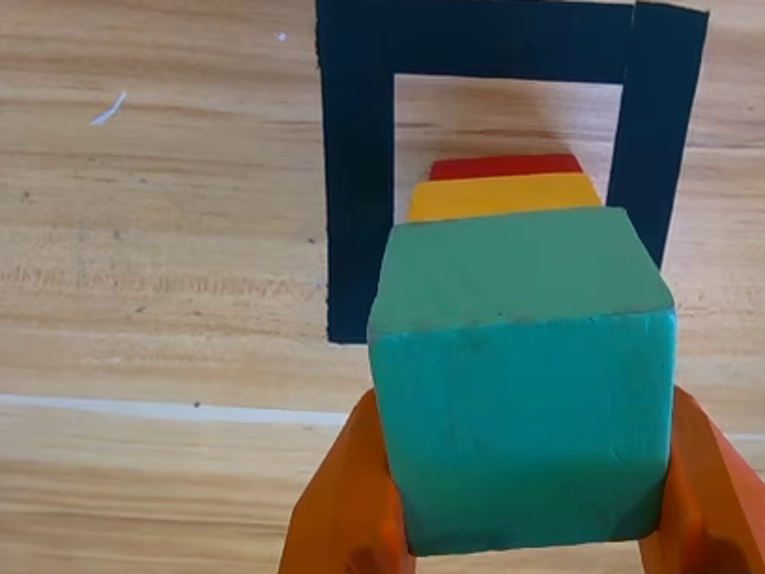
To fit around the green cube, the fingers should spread 4.1 cm.
